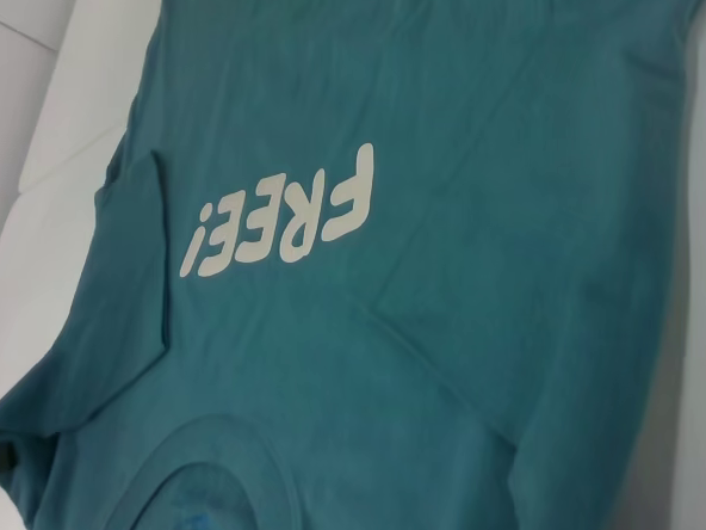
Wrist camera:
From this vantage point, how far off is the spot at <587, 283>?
Roughly 0.240 metres.
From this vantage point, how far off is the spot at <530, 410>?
Roughly 0.241 metres.
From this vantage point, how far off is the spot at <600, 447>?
Roughly 0.222 metres.
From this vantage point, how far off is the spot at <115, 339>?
Roughly 0.530 metres.
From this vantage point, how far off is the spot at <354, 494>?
Roughly 0.287 metres.
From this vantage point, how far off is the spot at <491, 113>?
Roughly 0.304 metres.
